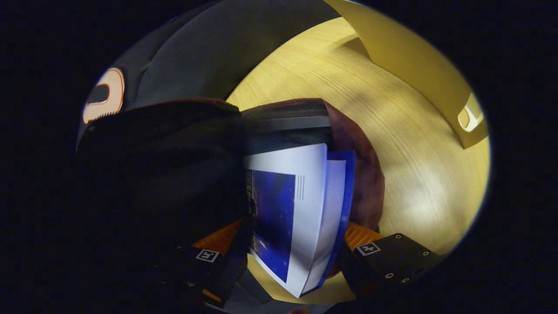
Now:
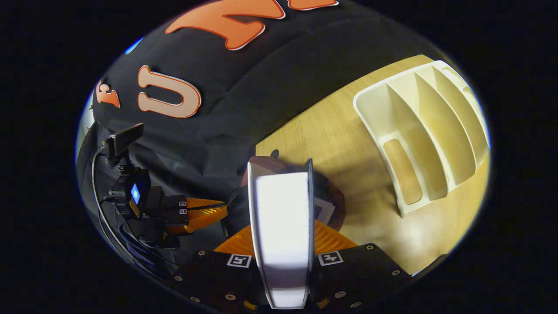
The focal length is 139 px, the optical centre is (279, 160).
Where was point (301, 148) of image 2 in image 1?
[259, 103]
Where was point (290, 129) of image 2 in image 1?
[240, 90]
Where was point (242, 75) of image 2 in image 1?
out of view
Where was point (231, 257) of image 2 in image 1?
on the gripper
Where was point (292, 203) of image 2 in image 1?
moved
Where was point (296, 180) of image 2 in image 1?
moved
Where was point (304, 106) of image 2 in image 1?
[251, 56]
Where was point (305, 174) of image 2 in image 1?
moved
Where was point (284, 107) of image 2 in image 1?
[224, 61]
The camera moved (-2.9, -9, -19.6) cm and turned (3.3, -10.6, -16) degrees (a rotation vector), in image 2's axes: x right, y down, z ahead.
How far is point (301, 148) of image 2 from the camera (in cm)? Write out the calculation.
Match in image 1: (259, 103)
Lens distortion: too large to triangulate
Depth by eye ~ 51.8 cm
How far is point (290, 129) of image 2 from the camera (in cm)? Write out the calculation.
Match in image 1: (240, 90)
Lens distortion: too large to triangulate
Depth by eye ~ 59.3 cm
